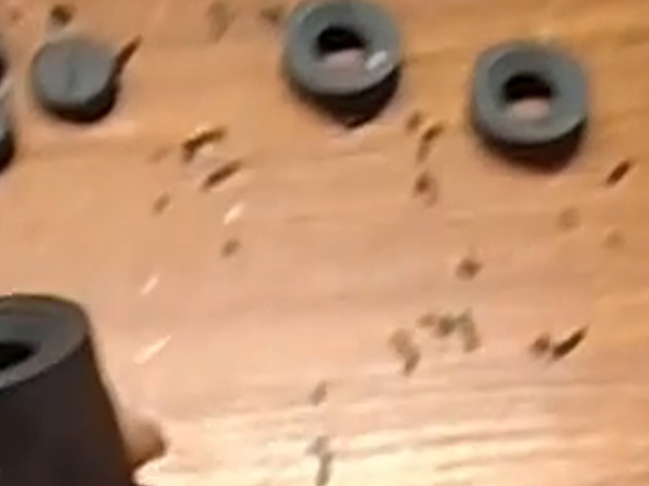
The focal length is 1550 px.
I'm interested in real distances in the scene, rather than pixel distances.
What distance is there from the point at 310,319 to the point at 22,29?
0.355 feet

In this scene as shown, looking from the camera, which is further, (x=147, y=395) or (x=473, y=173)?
(x=473, y=173)

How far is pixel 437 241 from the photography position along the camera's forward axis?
36.5 cm

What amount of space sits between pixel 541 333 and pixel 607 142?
57 mm

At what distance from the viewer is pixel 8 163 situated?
1.222ft

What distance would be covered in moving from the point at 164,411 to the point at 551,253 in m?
0.10

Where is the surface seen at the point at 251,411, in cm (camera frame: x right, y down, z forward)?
(-1.6, 3.7, 34.0)

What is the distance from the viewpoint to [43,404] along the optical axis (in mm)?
201

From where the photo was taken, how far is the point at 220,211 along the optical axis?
1.206 ft

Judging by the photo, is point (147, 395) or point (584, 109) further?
point (584, 109)

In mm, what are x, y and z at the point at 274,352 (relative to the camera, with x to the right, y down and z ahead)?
(-11, 25, 349)

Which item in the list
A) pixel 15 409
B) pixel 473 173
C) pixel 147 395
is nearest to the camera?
pixel 15 409

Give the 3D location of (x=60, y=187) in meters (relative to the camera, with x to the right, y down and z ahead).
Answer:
(-0.063, -0.013, 0.370)

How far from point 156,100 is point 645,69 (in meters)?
0.12

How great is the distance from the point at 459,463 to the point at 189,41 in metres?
0.13

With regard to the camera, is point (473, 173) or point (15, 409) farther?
point (473, 173)

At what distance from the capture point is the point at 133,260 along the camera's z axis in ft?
1.18

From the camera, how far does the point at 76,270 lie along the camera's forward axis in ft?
1.17

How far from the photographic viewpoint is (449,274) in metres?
0.36

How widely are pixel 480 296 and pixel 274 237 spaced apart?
50mm

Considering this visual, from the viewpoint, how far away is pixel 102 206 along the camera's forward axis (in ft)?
1.21

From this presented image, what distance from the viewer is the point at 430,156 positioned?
0.38 metres

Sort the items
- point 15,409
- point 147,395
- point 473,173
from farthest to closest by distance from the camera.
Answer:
point 473,173 > point 147,395 > point 15,409
